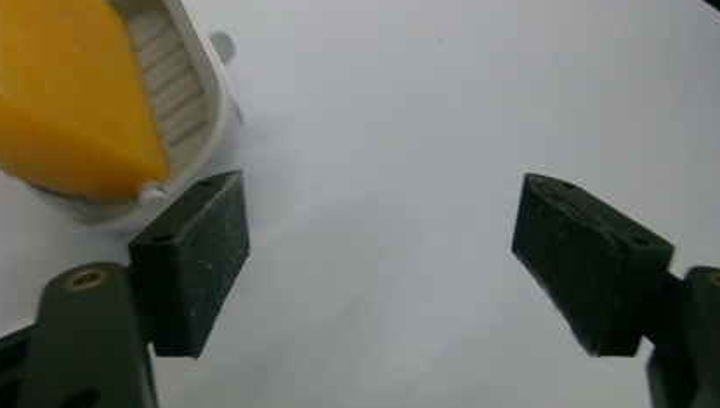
1. Compare the white ribbed holder located at (188,92) with the surface at (235,242): which one is closer to the camera?
The surface at (235,242)
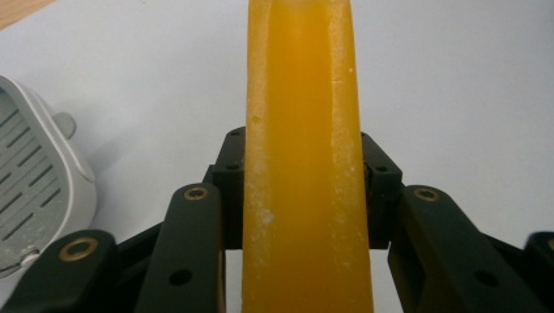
2. Compare the surface at (528,42) with the tall orange strip located at (302,170): which one is closer to the camera?
The tall orange strip located at (302,170)
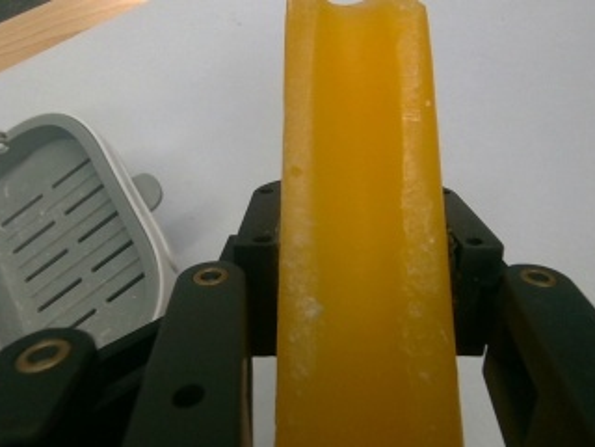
3. Compare the grey slotted soap dish located at (47,243) with the soap bar located at (359,231): which one is closer to the camera?
The soap bar
